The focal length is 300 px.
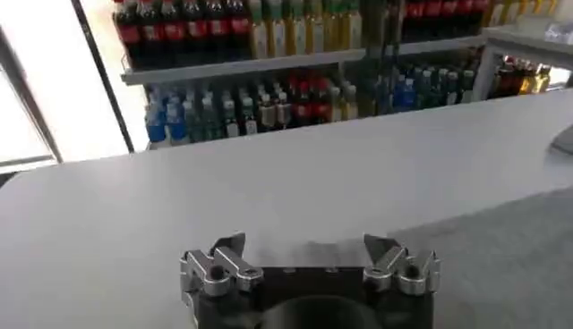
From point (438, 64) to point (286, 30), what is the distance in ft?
2.553

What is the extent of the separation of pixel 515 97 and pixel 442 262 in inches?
16.20

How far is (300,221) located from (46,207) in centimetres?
25.7

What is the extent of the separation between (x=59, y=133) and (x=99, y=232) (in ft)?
6.058

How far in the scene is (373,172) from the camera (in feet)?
1.052

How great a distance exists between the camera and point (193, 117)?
44.02 inches

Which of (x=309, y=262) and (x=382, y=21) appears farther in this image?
(x=382, y=21)

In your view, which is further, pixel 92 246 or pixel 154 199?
pixel 154 199

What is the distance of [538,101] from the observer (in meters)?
0.460

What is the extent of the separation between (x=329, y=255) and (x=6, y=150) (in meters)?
2.227

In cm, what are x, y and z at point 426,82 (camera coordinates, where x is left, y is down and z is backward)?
(-59.5, -36.6, -125.6)

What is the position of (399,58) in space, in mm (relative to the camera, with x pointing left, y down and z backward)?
(-532, -521, -1394)

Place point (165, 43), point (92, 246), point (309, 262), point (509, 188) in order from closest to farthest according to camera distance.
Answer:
point (309, 262) < point (92, 246) < point (509, 188) < point (165, 43)

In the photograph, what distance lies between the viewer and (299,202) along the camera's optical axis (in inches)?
11.13

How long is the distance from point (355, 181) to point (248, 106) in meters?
0.918

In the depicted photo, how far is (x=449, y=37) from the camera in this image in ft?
3.860

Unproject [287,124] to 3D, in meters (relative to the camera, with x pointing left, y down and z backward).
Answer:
(-0.002, -0.182, -1.238)

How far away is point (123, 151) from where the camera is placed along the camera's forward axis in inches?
71.98

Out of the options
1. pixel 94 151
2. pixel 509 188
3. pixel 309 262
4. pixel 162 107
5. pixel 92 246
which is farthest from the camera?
pixel 94 151

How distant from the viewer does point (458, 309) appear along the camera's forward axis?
18.6cm

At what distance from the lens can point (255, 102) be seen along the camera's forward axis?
121.3 cm

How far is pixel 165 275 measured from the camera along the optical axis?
0.718ft

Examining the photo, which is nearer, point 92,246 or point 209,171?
point 92,246
